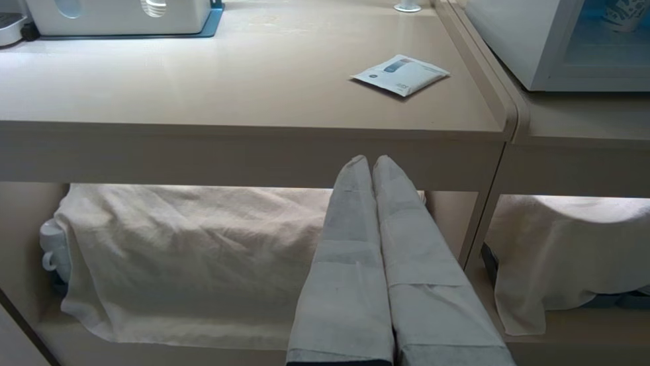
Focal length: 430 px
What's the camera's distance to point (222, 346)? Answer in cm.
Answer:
Approximately 87.7 cm.
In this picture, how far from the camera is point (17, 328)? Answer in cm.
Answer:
Approximately 85.5 cm.
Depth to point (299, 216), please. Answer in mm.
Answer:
Approximately 865 mm.
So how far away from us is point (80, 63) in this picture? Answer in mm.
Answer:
Approximately 688 mm.
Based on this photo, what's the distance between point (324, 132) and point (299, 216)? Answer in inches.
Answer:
Approximately 13.7 in.
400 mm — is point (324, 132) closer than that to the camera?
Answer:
No.
